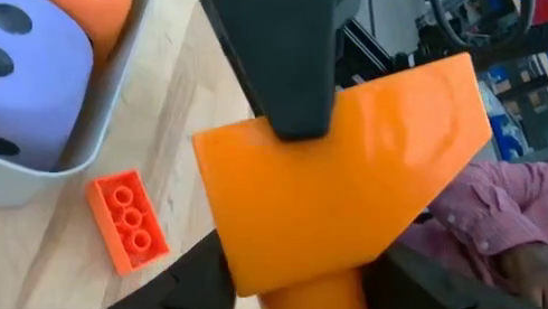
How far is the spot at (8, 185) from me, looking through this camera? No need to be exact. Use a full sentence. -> The z-distance from the camera to the spot at (8, 185) is 7 inches.
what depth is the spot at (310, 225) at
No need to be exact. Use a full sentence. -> Measured from the camera, the spot at (310, 225) is 3 inches away.
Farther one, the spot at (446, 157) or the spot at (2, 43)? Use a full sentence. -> Of the spot at (446, 157) and the spot at (2, 43), the camera is farther from the spot at (2, 43).
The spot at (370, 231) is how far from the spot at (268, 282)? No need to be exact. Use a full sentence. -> Going straight from the spot at (268, 282) to the spot at (370, 231) covers 1 inch.
